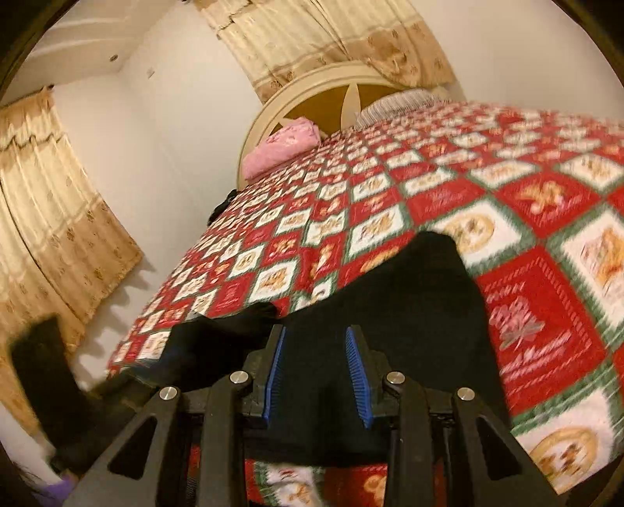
- hey which is further back, point <213, 137> or the striped pillow
If it isn't there, say 'missing'.
- Point <213, 137>.
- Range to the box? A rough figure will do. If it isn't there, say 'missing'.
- missing
- The pink folded cloth — depth? A rough figure will do. If it isn't there, say 'missing'.
- Approximately 1.4 meters.
- Compute the depth of point <232, 196> in camera coordinates. A rough figure will do.
- Approximately 1.9 meters.
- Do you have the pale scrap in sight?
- No.
- Find the round cream headboard. Give the pixel, then the depth in m. If it isn't there, say 'missing'.
- <312, 90>, 1.4 meters
- depth from camera for point <120, 204>
A rough figure will do.
- Approximately 1.3 meters.
